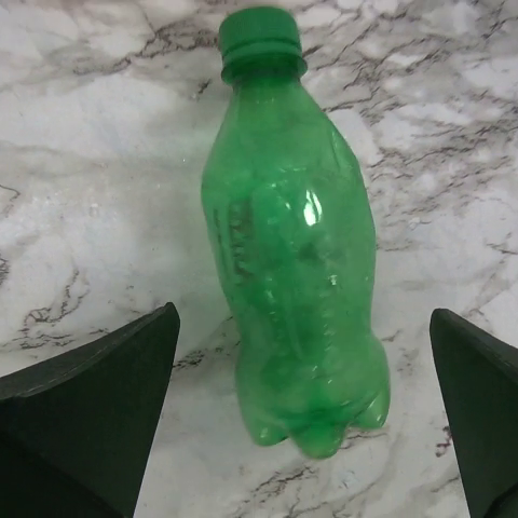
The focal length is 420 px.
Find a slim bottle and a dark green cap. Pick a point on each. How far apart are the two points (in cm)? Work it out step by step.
Slim bottle: pixel (292, 270), depth ≈ 14.2 cm
Dark green cap: pixel (260, 41), depth ≈ 14.8 cm
Difference in the image plane ≈ 8.1 cm
Depth difference = 14.8 - 14.2 = 0.6 cm
Total distance = sqrt(difference in the image plane^2 + depth difference^2) = sqrt(8.1^2 + 0.6^2) = 8.1 cm
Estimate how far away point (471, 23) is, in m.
0.23
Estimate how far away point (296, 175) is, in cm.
13.8
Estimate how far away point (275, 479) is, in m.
0.21
